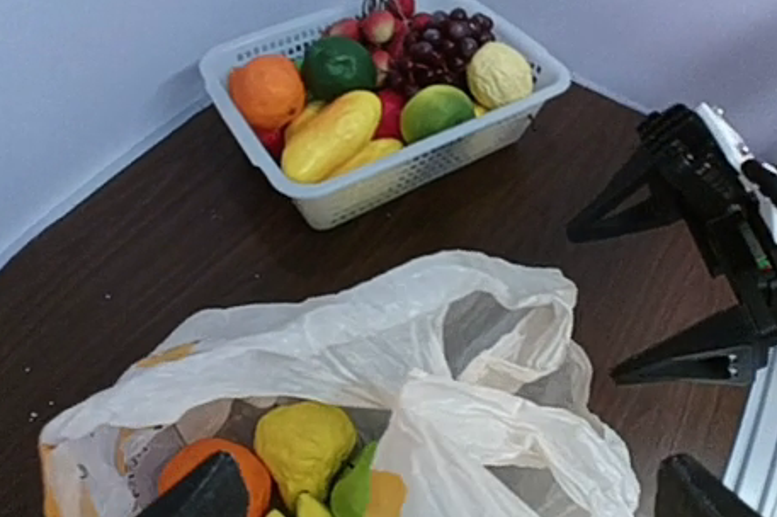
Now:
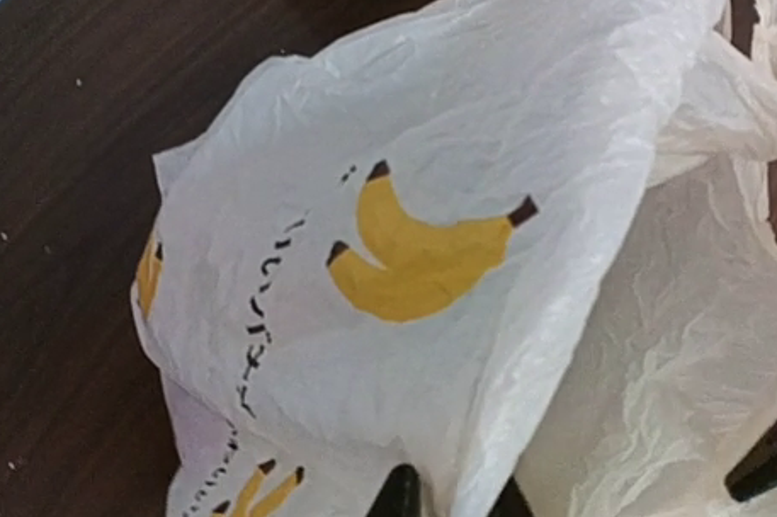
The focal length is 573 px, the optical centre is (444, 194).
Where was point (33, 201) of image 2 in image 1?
[74, 379]
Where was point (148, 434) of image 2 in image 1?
out of view
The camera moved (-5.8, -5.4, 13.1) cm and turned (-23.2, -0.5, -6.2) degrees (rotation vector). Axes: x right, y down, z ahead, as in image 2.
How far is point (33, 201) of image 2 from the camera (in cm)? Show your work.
Match in image 1: (74, 379)
Lens distortion: too large to triangulate
Depth by eye ~ 31.8 cm
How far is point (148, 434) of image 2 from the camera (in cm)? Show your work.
Match in image 1: out of view, so can't triangulate
Depth by eye ~ 28.6 cm
